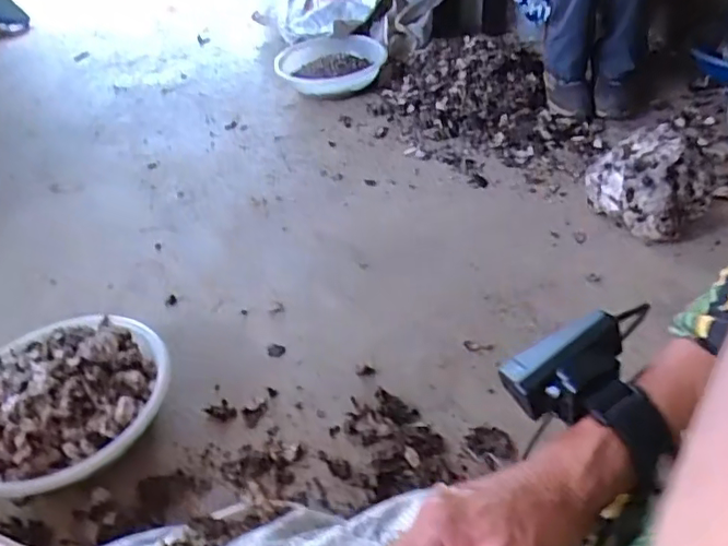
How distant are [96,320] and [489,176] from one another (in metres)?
0.834

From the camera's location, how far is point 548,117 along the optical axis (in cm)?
145.7

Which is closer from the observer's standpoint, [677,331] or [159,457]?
[677,331]

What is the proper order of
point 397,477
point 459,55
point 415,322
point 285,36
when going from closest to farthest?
point 397,477
point 415,322
point 459,55
point 285,36

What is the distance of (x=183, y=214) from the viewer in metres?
1.363

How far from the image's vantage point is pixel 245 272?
3.879ft

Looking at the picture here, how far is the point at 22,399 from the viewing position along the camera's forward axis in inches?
34.36

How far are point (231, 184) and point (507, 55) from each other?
78.5 cm

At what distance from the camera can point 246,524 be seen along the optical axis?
1.351 feet

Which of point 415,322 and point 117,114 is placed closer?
point 415,322

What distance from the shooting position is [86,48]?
2.158 meters

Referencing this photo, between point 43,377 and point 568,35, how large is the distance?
4.456 ft

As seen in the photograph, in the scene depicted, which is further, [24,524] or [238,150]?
[238,150]

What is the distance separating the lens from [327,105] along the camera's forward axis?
164.6cm

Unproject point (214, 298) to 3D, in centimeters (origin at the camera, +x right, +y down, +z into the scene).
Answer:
(-27.6, 4.7, 116.0)

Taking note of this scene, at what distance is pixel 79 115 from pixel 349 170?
84.5 centimetres

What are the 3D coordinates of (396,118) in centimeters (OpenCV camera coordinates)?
(8.1, -39.0, 158.2)

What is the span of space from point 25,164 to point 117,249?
0.432 metres

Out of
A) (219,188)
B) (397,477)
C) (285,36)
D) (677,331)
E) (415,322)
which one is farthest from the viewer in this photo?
(285,36)

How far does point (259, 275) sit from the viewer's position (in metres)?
1.168

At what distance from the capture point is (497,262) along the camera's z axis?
3.763 feet

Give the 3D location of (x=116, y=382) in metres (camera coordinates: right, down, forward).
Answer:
(-0.362, 0.161, 0.918)

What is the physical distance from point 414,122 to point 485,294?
62.8 centimetres
